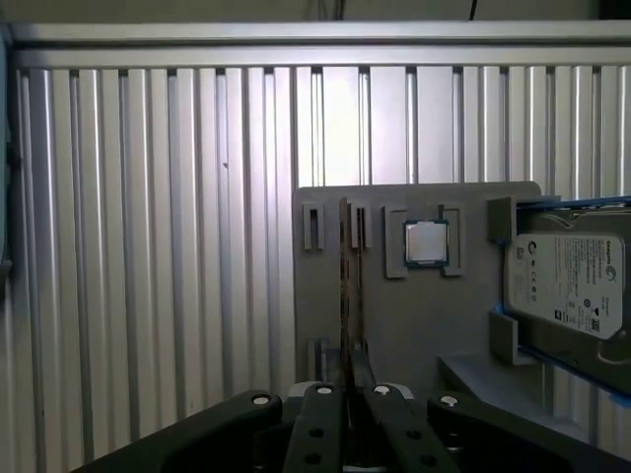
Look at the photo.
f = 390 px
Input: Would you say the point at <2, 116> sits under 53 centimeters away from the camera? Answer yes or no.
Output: yes
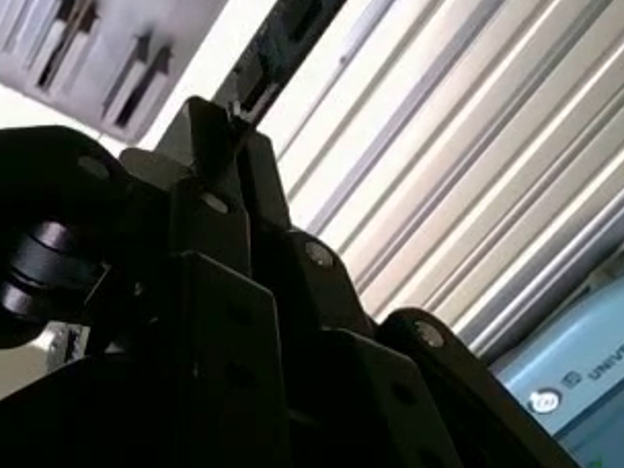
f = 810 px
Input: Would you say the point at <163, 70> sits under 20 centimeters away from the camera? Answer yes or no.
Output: no
